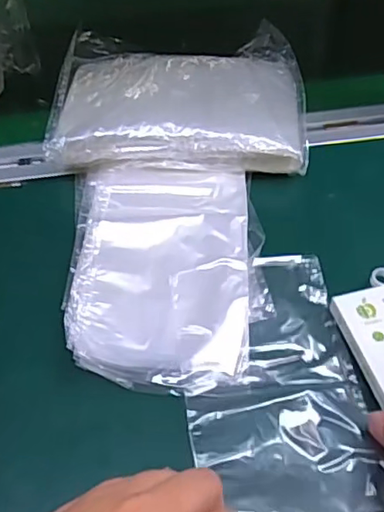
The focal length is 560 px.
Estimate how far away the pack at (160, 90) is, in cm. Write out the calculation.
Opposite edges: (54, 93), (305, 97)
True span ≈ 20.4 cm
Apparent span = sqrt((305 - 54)^2 + (97 - 93)^2) = 251 px
Depth = focal length * true span / apparent span = 560 * 20.4 / 251 = 45.5 cm
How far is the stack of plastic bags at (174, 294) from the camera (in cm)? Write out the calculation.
Opposite edges: (163, 169), (163, 392)
True span ≈ 14.8 cm
Apparent span = 392 - 169 = 223 px
Depth = focal length * true span / apparent span = 560 * 14.8 / 223 = 37.2 cm
